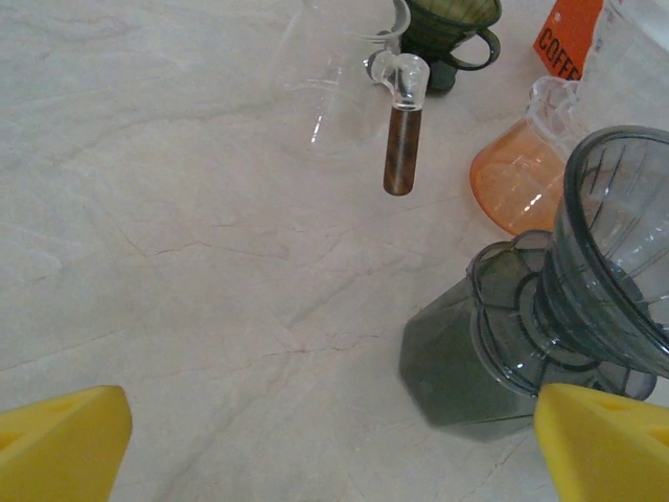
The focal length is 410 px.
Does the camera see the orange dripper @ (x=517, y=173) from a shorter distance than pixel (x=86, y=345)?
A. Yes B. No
B
